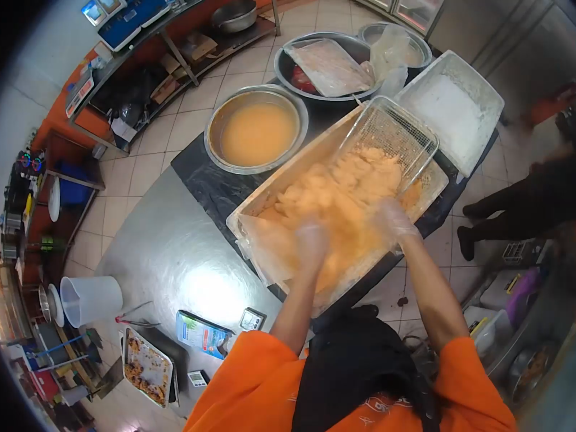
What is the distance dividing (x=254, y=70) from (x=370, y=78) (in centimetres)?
145.8

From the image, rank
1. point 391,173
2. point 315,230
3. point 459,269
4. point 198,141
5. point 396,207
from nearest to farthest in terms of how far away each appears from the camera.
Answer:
point 396,207, point 315,230, point 391,173, point 198,141, point 459,269

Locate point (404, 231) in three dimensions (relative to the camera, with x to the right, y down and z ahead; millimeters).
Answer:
(231, 30, 397)

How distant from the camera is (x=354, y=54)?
1.995 ft

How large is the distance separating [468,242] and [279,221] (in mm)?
1575

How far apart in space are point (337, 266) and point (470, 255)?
1.44 metres

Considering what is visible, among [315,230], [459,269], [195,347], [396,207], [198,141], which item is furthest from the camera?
[459,269]

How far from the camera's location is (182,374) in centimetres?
62.6

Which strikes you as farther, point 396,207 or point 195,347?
point 195,347

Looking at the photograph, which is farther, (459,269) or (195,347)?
(459,269)

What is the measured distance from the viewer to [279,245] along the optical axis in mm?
555

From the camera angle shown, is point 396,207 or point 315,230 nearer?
point 396,207

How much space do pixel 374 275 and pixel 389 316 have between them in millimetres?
927

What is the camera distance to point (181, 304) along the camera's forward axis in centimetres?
67.9

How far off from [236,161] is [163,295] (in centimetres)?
54.7

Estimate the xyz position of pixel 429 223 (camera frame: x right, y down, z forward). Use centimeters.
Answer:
(45.0, 2.2, 60.5)

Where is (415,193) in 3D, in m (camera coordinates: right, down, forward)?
(0.389, -0.074, 0.596)

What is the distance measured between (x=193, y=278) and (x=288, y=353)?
478mm

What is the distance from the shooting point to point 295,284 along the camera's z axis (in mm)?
472

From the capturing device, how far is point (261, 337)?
1.258 feet

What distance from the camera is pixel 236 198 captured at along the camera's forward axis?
697 mm

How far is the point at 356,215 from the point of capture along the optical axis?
638mm

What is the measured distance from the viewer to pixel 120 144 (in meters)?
1.55
